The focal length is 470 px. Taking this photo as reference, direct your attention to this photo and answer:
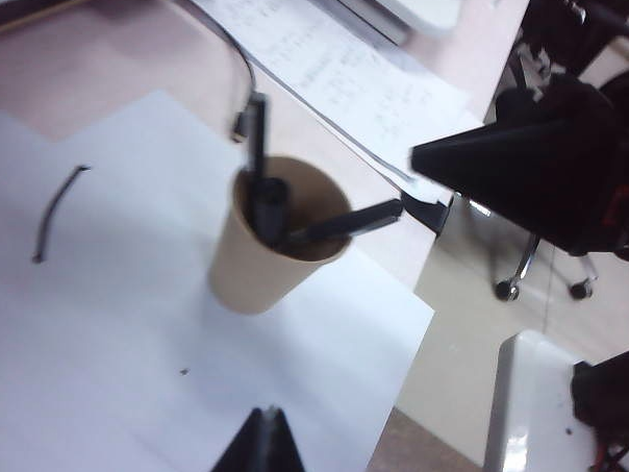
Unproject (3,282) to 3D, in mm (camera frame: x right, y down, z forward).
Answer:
(-175, 26, 268)

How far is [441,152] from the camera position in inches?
8.56

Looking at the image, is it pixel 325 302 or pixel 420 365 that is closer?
pixel 325 302

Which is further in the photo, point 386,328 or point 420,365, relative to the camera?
point 420,365

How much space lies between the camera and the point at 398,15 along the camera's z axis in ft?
1.90

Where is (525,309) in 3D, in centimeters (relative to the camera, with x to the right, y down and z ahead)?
(72.6, 25.5, 163.2)

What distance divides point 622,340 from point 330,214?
1916 millimetres

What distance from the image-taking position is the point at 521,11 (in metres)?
0.90

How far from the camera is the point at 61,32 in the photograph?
38.4cm

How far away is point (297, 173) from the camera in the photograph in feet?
0.95

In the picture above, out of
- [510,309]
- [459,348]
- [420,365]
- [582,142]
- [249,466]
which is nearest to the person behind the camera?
[249,466]

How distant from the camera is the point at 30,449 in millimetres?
233

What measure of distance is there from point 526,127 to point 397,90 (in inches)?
14.29

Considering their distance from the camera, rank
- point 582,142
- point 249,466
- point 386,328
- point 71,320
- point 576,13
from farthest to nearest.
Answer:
point 576,13
point 386,328
point 71,320
point 582,142
point 249,466

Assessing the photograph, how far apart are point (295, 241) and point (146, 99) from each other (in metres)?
0.20

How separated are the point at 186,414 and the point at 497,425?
9.45 inches

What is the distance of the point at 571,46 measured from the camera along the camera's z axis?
177.7cm

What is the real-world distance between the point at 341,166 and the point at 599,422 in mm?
301

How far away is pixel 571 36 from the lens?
5.784 feet

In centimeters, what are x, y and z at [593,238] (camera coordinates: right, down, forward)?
(11.7, 0.1, 19.9)

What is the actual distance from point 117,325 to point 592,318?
1.89 meters

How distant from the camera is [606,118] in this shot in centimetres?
19.4
